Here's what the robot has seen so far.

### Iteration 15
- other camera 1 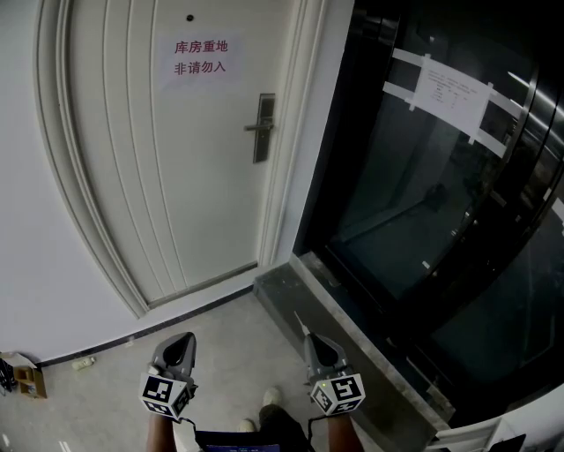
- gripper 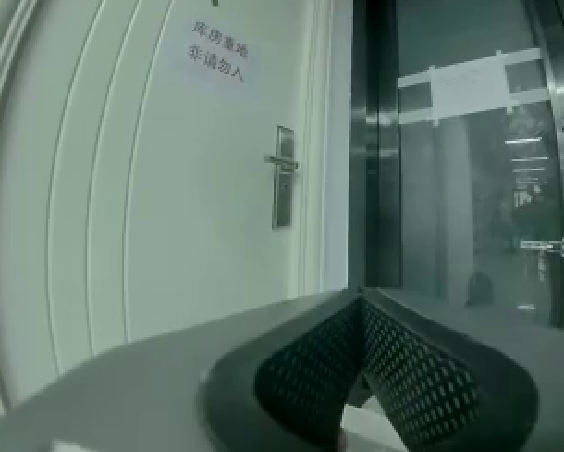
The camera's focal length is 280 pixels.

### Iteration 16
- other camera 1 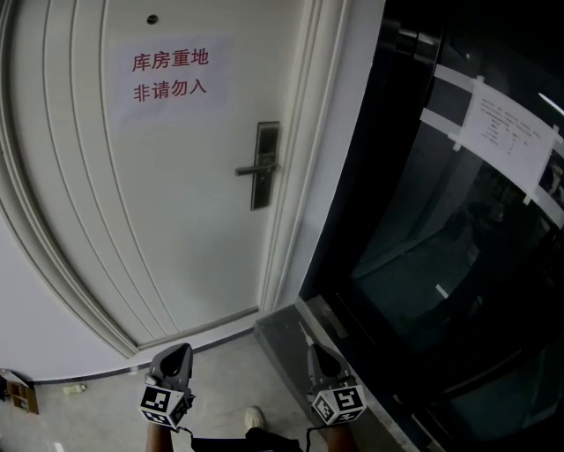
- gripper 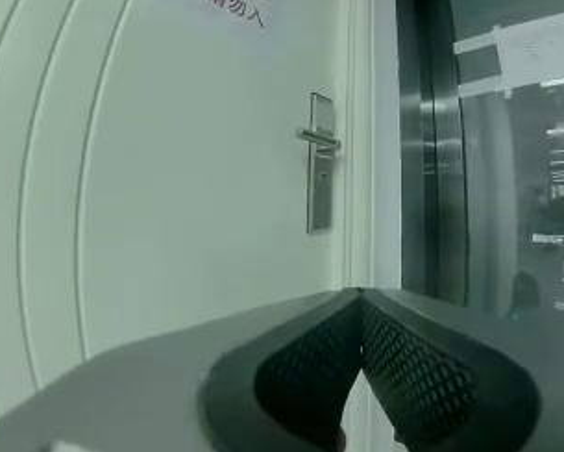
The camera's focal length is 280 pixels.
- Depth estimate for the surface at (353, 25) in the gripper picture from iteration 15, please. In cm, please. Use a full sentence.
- The estimated depth of the surface at (353, 25) in the gripper picture from iteration 15 from the camera is 109.9 centimetres.
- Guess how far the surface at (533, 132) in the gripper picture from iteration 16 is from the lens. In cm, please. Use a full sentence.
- The range from the camera to the surface at (533, 132) in the gripper picture from iteration 16 is 58.6 centimetres.
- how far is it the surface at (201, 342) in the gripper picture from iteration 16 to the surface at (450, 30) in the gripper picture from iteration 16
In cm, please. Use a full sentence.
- The 3D distance between the surface at (201, 342) in the gripper picture from iteration 16 and the surface at (450, 30) in the gripper picture from iteration 16 comes to 118.2 centimetres.
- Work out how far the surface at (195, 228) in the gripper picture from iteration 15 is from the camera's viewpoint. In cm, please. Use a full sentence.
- The surface at (195, 228) in the gripper picture from iteration 15 appears at a camera distance of 73.7 centimetres.
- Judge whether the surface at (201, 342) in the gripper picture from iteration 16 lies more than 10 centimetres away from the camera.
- No
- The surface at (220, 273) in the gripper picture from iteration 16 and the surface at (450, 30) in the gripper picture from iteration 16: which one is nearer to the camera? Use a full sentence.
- Of the surface at (220, 273) in the gripper picture from iteration 16 and the surface at (450, 30) in the gripper picture from iteration 16, the shallower in depth is the surface at (220, 273) in the gripper picture from iteration 16.
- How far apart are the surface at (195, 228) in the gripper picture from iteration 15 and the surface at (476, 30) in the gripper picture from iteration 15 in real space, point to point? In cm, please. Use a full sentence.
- The distance of the surface at (195, 228) in the gripper picture from iteration 15 from the surface at (476, 30) in the gripper picture from iteration 15 is about 130.2 centimetres.
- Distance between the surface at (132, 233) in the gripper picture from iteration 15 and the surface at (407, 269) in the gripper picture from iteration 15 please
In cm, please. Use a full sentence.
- The actual distance between the surface at (132, 233) in the gripper picture from iteration 15 and the surface at (407, 269) in the gripper picture from iteration 15 is close to 98.2 centimetres.
